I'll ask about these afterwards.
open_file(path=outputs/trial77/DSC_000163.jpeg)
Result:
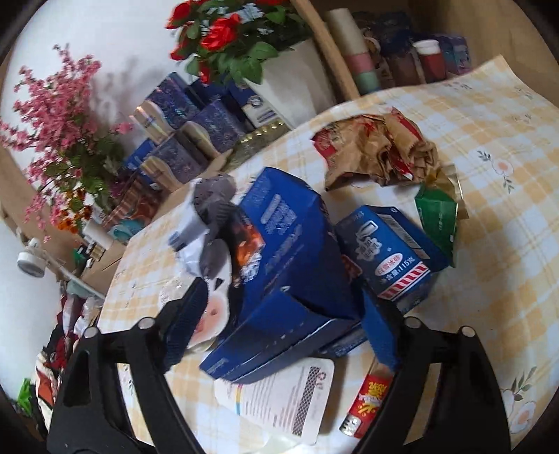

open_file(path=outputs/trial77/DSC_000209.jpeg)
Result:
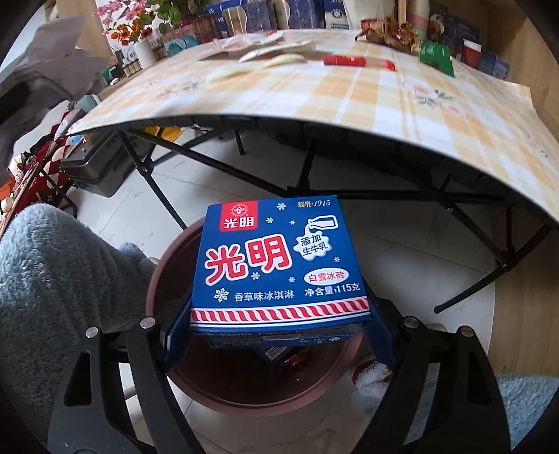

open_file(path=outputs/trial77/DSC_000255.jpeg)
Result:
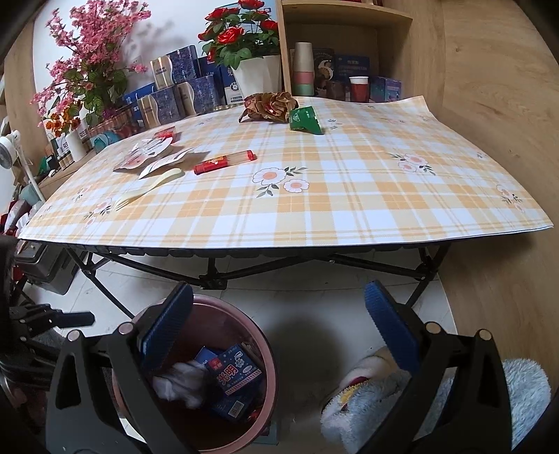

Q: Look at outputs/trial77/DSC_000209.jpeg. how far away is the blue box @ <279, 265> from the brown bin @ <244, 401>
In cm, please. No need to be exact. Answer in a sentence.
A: In the real scene, the brown bin @ <244, 401> and the blue box @ <279, 265> are separated by 19 cm, point to point.
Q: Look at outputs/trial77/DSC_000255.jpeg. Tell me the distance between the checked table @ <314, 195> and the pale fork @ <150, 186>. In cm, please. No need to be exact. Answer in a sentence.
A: The real-world distance between the checked table @ <314, 195> and the pale fork @ <150, 186> is approximately 22 cm.
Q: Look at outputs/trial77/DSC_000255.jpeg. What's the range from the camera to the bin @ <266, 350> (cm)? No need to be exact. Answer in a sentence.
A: The bin @ <266, 350> has a depth from the camera of 23 cm.
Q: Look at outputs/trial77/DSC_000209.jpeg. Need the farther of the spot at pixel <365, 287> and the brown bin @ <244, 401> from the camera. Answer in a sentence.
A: Comparing the brown bin @ <244, 401> and the spot at pixel <365, 287>, the more distant object is the brown bin @ <244, 401>.
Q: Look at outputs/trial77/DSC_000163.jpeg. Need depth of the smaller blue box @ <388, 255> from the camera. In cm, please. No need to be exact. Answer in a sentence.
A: The camera depth at the smaller blue box @ <388, 255> is 12 cm.
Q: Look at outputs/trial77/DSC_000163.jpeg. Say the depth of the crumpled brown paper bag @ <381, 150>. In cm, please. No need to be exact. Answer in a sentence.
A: Looking through the camera, the crumpled brown paper bag @ <381, 150> is about 14 cm away.
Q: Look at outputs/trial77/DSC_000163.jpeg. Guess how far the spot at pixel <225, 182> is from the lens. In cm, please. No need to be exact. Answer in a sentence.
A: The estimated depth of the spot at pixel <225, 182> from the camera is 23 cm.
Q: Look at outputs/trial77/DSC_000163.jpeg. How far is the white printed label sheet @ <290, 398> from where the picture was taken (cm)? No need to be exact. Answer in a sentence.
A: Seen from the camera, the white printed label sheet @ <290, 398> lies at a depth of 11 cm.
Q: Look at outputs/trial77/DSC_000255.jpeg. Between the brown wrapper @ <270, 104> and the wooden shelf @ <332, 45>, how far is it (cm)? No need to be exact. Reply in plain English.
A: Straight-line distance, the wooden shelf @ <332, 45> to the brown wrapper @ <270, 104>: 66 cm.
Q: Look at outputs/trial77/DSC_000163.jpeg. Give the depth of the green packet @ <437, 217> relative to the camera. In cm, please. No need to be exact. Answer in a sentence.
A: Seen from the camera, the green packet @ <437, 217> lies at a depth of 12 cm.
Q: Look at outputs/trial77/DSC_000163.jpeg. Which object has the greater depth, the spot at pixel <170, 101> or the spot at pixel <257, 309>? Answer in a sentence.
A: Between the spot at pixel <170, 101> and the spot at pixel <257, 309>, the one lying at greater depth is the spot at pixel <170, 101>.
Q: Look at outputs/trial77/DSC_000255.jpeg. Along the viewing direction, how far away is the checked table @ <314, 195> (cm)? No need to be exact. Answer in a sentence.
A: Looking through the camera, the checked table @ <314, 195> is about 21 cm away.
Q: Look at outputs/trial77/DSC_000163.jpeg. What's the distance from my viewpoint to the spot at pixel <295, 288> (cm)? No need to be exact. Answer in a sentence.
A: In camera coordinates, the spot at pixel <295, 288> has a depth of 8 cm.
